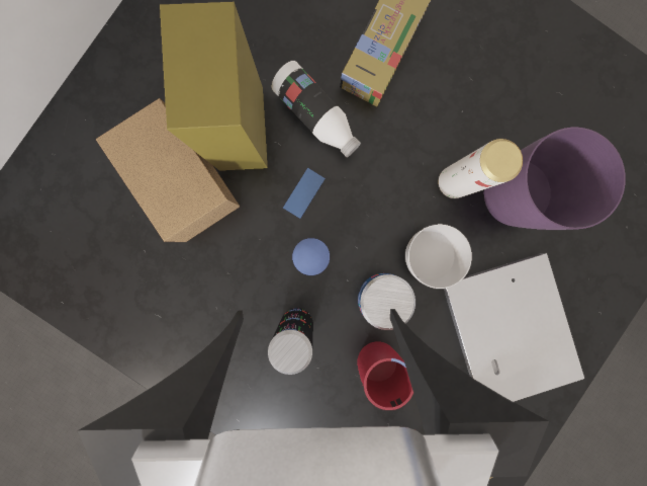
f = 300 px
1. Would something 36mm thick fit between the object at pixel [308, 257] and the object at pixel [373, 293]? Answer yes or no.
yes
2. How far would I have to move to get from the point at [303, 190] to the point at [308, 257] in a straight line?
about 119mm
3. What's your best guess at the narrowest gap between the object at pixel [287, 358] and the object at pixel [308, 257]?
about 58mm
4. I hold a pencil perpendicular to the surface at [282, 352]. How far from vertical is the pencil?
about 0 degrees
